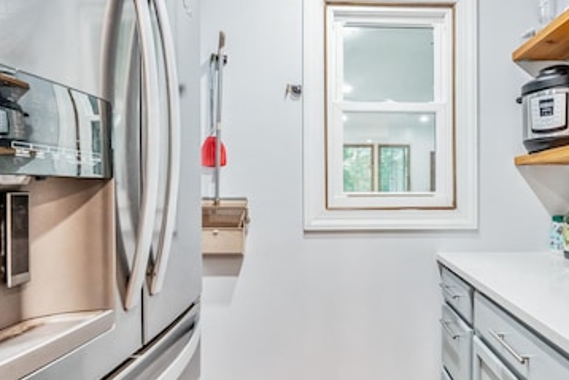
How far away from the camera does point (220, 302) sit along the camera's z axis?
7.36 feet

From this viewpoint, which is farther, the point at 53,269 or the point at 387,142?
the point at 387,142

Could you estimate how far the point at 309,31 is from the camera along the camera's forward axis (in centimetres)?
219

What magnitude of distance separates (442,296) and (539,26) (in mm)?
1306

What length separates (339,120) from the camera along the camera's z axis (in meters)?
2.24

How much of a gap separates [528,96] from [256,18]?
123 cm

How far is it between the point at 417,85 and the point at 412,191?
1.67 feet

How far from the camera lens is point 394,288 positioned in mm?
2177

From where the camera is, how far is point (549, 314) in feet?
3.62

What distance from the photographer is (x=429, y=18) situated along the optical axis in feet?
7.31

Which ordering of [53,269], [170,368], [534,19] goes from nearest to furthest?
[53,269] → [170,368] → [534,19]

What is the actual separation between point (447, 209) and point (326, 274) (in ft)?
2.09

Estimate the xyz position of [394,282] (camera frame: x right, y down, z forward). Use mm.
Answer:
(513, 423, 2177)

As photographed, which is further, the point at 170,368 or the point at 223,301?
the point at 223,301

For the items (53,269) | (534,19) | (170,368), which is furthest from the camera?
(534,19)

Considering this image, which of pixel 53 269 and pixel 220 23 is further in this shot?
pixel 220 23

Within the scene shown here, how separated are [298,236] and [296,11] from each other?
1.01m

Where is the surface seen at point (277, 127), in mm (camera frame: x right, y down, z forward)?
(-20, -278, 2218)

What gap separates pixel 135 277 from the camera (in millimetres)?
916

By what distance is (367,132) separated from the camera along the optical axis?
7.48ft

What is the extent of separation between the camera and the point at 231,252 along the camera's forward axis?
85.0 inches

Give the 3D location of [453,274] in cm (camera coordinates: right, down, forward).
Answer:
(70, 35, 192)

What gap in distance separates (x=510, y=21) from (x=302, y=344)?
5.79 feet
